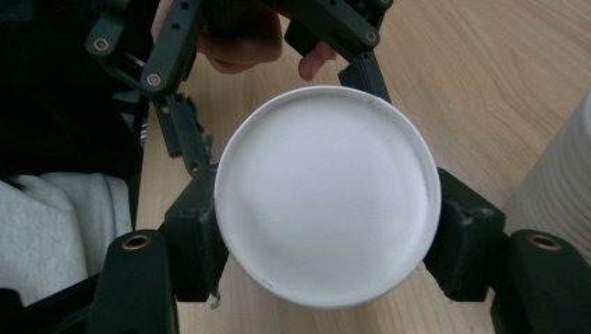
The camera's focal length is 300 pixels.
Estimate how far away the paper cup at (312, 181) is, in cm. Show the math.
Physical size ≈ 5.6 cm
Opposite edges: (249, 118), (406, 276)
Size in pixels = √((406 − 249)² + (276 − 118)²) = 223 px
Depth = focal length × physical size / size in pixels = 300 × 5.6 / 223 = 7.5 cm
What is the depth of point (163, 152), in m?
0.298
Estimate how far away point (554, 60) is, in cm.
23.3
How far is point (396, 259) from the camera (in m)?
0.075
